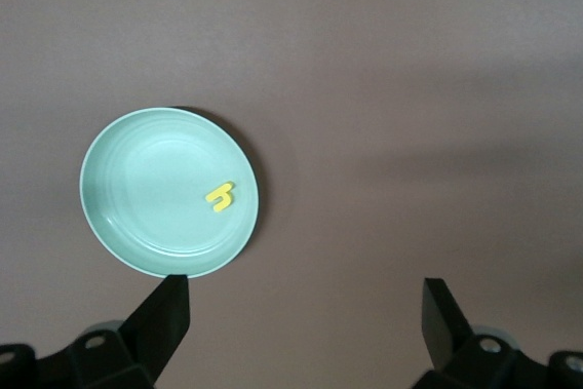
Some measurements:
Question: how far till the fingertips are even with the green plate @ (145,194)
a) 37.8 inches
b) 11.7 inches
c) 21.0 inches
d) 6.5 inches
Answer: b) 11.7 inches

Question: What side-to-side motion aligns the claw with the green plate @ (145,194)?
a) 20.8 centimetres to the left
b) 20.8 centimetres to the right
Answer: a) 20.8 centimetres to the left

